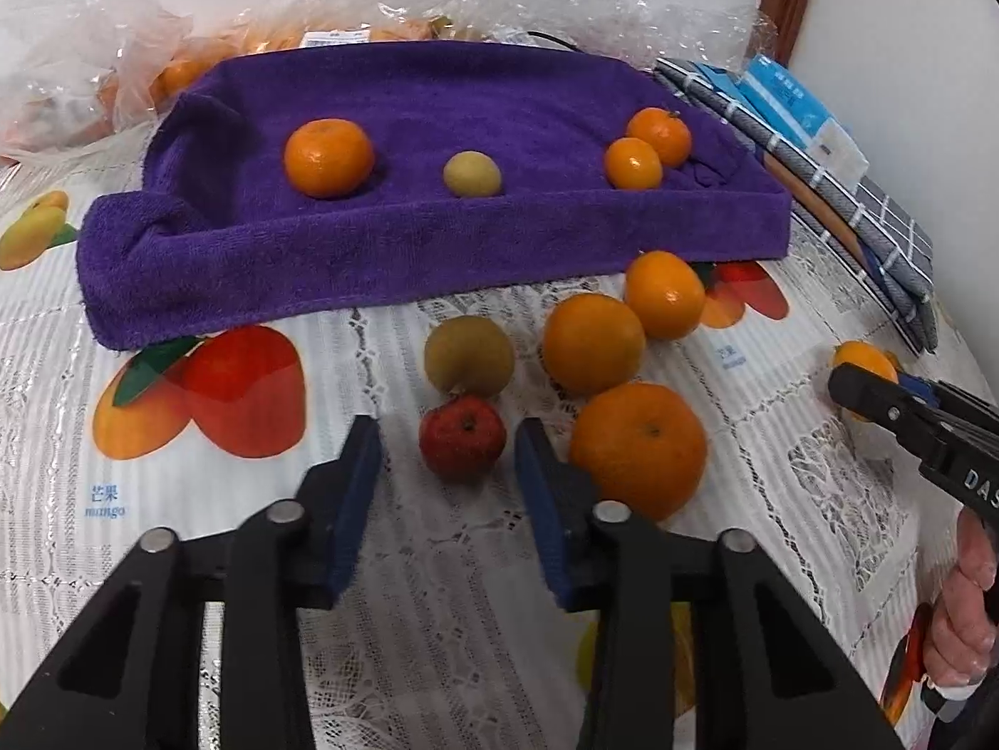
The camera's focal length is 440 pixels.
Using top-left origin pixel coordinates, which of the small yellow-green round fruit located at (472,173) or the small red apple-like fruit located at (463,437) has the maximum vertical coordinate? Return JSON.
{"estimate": "the small red apple-like fruit"}
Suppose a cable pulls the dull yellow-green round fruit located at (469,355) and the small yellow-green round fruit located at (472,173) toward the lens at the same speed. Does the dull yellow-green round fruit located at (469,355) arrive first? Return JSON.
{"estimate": "yes"}
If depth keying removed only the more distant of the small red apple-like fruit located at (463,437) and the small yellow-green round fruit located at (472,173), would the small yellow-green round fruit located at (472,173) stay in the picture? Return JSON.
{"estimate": "no"}
